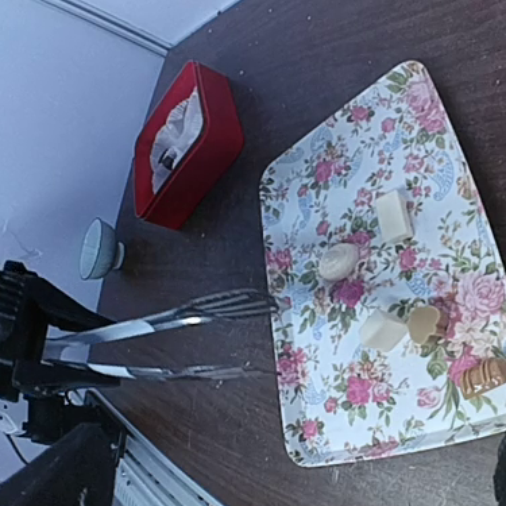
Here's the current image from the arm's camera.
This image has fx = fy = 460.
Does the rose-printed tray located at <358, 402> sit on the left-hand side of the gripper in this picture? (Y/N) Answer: N
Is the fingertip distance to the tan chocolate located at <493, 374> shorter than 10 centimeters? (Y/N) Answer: N
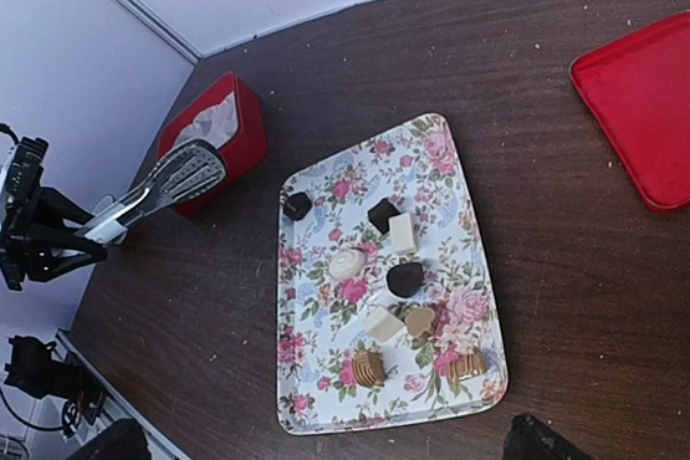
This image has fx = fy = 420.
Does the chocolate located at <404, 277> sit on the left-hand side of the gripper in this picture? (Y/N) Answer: N
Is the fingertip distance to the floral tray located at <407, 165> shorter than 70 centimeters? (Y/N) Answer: Y
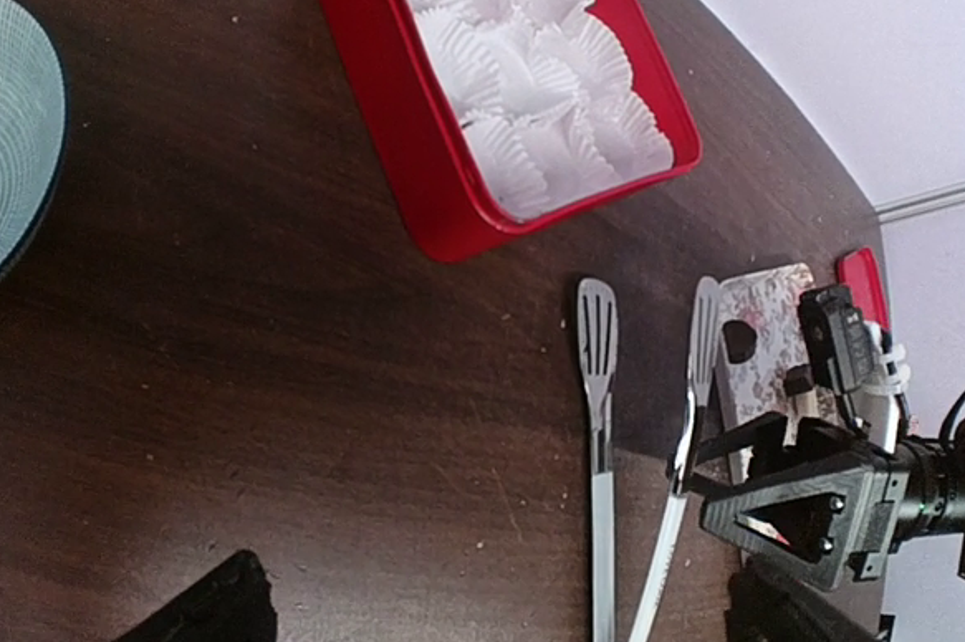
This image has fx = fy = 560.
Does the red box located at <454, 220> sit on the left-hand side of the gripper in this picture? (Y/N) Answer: Y
